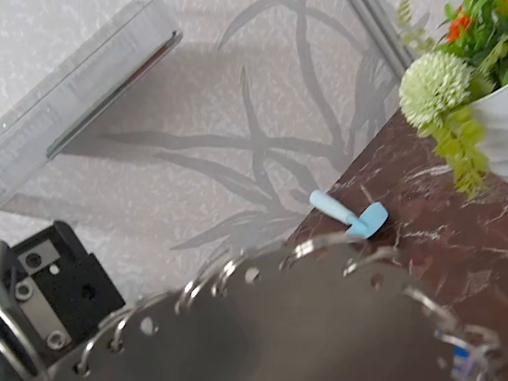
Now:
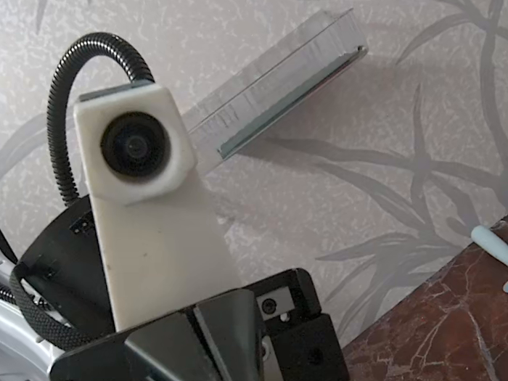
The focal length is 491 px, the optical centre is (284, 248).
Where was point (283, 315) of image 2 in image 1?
[51, 266]
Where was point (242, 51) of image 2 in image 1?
[55, 47]
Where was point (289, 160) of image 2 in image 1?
[125, 154]
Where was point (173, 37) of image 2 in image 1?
out of view
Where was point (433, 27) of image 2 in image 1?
[248, 11]
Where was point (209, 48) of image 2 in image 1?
[17, 47]
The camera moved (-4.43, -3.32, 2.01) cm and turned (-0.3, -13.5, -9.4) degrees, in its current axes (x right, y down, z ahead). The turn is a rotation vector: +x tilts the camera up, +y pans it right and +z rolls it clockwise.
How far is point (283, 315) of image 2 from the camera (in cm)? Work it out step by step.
In image 1: (51, 266)
Lens distortion: small
Corrected for the turn = (51, 266) rotated by (0.3, 13.5, 9.4) degrees = (181, 236)
Parallax in x = 181 - 283 = -102 px
Pixels from centre = 181 - 284 = -103 px
Depth = (focal length · move right - pixels from centre · move ahead) / parallax = (491 · (-4.43) - (-103) · 2.01) / (-102) = (-2175.13 - (-207.03)) / (-102) = -1968.1 / (-102) = 19.3 cm
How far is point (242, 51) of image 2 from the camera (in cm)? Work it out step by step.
In image 1: (55, 47)
Lens distortion: small, but non-square pixels can throw off triangulation
Depth ≈ 72.4 cm
